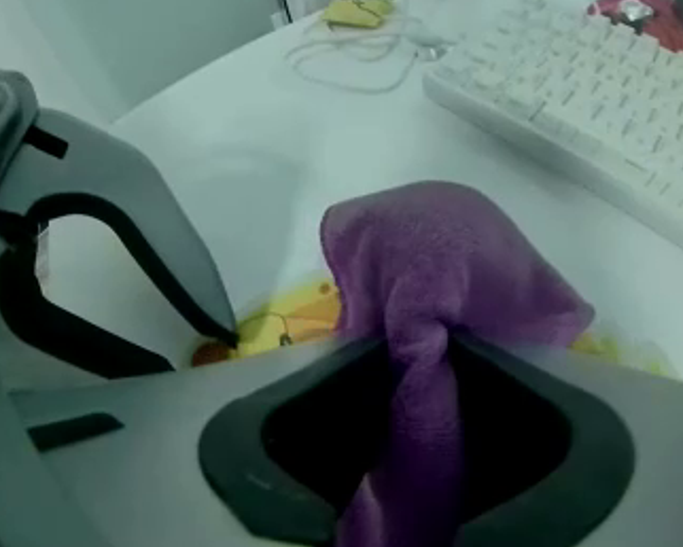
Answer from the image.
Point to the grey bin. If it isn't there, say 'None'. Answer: None
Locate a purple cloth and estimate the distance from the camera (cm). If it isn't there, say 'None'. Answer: x=435, y=261, 11.0 cm
